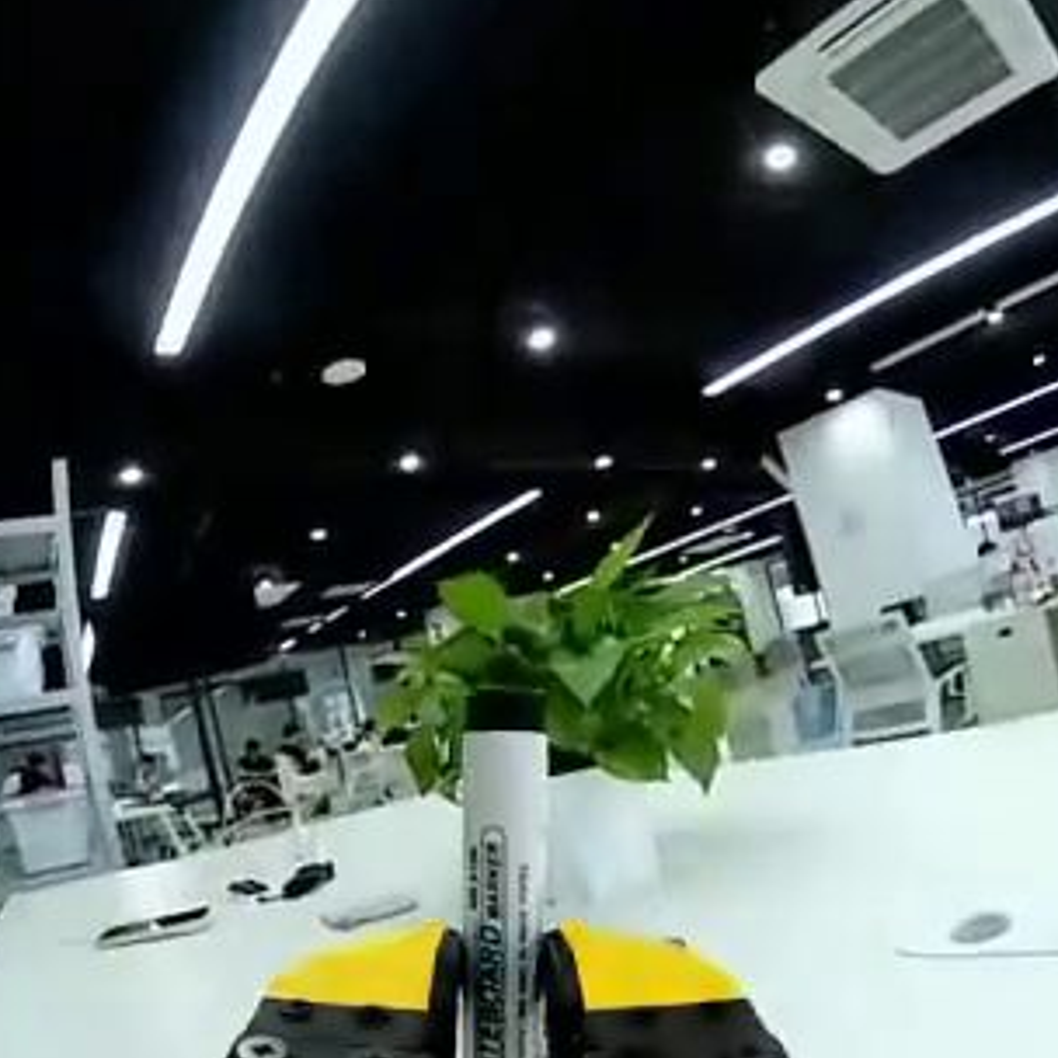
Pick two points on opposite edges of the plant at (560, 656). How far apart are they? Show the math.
True size ~ 34.1 cm
Edges: (403, 661), (744, 652)
Size in pixels = sqrt((744 - 403)**2 + (661 - 652)**2) = 341 px
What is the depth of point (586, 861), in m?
0.65
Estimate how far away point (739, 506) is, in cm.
535.5
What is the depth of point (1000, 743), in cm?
70.0
